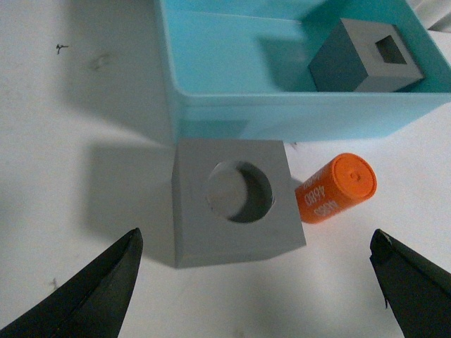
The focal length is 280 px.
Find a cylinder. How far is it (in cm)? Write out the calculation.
Pixel: (345, 182)
Edge pixels: (323, 166), (344, 209)
Span in the image = √((344 - 323)² + (209 - 166)²) = 48 px
Actual span ≈ 4.2 cm
Distance = focal length × actual span / span in the image = 280 × 4.2 / 48 = 24.5 cm
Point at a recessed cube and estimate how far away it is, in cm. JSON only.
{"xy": [363, 56], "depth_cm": 32.0}
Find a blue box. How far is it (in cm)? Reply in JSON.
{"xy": [237, 56], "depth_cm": 38.1}
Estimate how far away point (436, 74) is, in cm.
31.6
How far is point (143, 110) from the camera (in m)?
0.313
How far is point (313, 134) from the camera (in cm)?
32.2
